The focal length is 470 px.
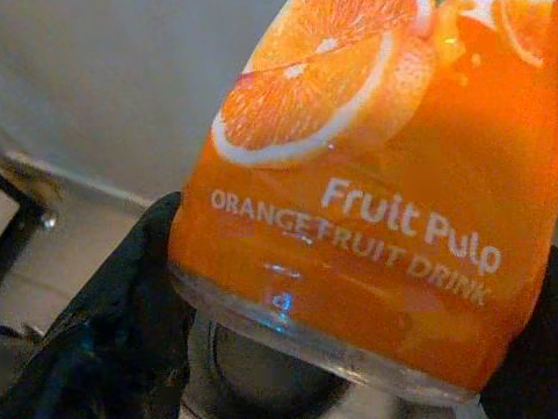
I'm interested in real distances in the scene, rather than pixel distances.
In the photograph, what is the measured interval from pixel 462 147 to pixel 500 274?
0.018 m

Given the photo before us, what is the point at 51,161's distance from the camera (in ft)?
2.671

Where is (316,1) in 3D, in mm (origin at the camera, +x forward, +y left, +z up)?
(75, -6, 34)

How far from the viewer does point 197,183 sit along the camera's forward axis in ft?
0.234

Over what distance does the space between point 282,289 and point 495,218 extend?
0.030 metres

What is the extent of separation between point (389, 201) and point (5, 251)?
0.987 m

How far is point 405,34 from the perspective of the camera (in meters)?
0.065

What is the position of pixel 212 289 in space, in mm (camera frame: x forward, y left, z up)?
(68, 10, -11)

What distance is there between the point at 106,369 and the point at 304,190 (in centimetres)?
3.6

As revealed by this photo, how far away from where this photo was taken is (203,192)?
0.070 meters

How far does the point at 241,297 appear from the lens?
6.4 centimetres

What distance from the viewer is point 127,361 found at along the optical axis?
67mm

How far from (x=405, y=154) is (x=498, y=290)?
2.2 centimetres

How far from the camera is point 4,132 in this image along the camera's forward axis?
759mm

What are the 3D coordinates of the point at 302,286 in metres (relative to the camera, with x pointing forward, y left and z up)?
(0.061, -0.003, -0.010)

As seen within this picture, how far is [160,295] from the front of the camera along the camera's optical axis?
0.238ft

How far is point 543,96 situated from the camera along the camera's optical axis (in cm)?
6.5

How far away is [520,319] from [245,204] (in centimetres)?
4.2
